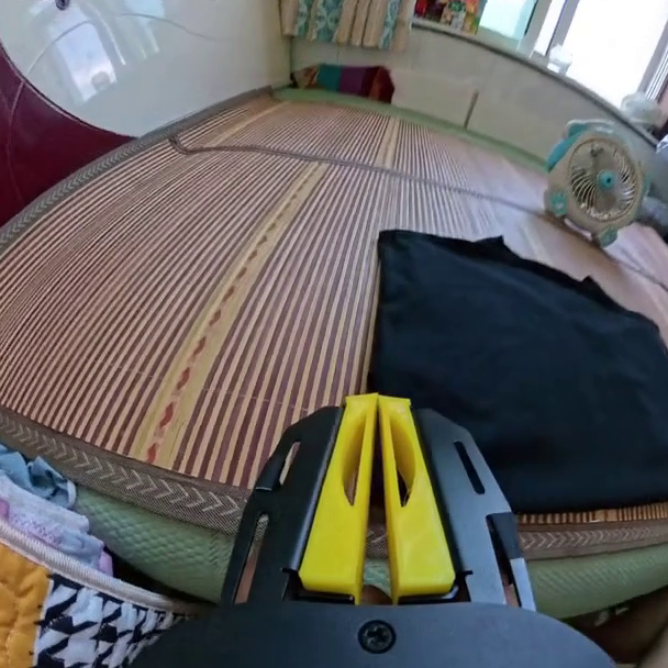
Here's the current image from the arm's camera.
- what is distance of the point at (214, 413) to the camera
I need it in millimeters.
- about 287 mm
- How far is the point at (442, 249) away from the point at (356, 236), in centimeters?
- about 14.4 cm
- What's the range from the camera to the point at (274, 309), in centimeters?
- about 39.0 cm
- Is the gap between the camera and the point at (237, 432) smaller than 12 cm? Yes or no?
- no
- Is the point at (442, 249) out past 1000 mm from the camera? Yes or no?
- no
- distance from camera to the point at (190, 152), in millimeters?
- about 782 mm
